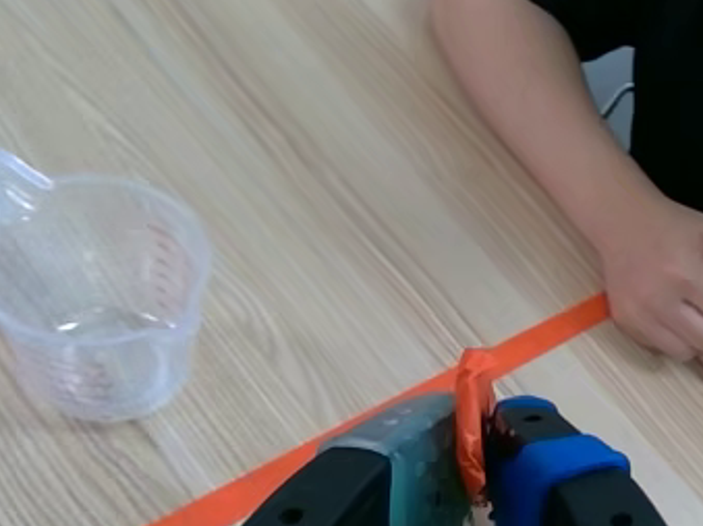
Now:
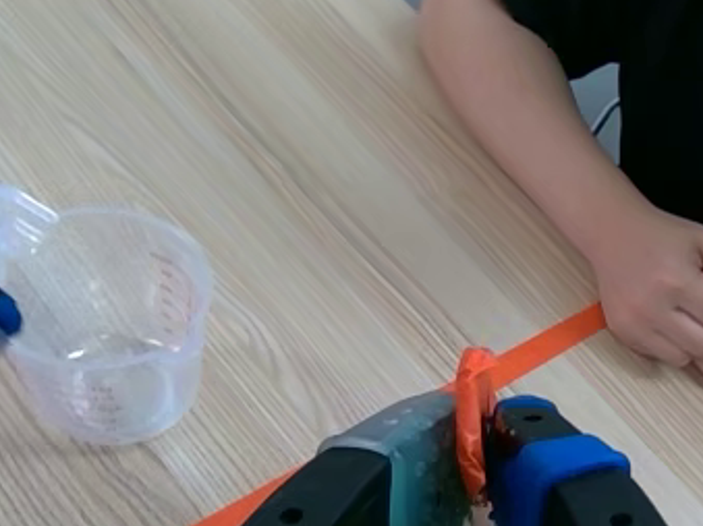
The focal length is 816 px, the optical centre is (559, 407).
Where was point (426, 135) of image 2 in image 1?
[433, 113]
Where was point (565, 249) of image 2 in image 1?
[571, 236]
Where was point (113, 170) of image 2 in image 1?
[110, 137]
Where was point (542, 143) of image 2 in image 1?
[552, 127]
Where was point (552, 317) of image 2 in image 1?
[556, 305]
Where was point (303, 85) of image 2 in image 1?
[309, 57]
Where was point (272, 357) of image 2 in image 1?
[270, 336]
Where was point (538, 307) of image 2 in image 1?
[542, 294]
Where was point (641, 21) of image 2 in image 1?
[659, 5]
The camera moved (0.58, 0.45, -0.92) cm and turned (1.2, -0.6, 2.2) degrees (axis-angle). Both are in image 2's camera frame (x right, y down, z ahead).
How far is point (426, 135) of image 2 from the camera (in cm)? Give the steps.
In image 1: (433, 113)
Lens distortion: small
With the camera's turn undone = (433, 113) rotated by (-1.2, 0.6, -2.2) degrees = (432, 137)
Parallax in x = 432 − 426 = 6 px, too small to triangulate
Depth by eye ≈ 61.6 cm
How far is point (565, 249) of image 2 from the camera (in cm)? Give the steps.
In image 1: (571, 236)
Lens distortion: small
With the camera's turn undone = (571, 236) rotated by (-1.2, 0.6, -2.2) degrees = (573, 253)
Parallax in x = 573 − 565 = 8 px, too small to triangulate
Depth by eye ≈ 60.2 cm
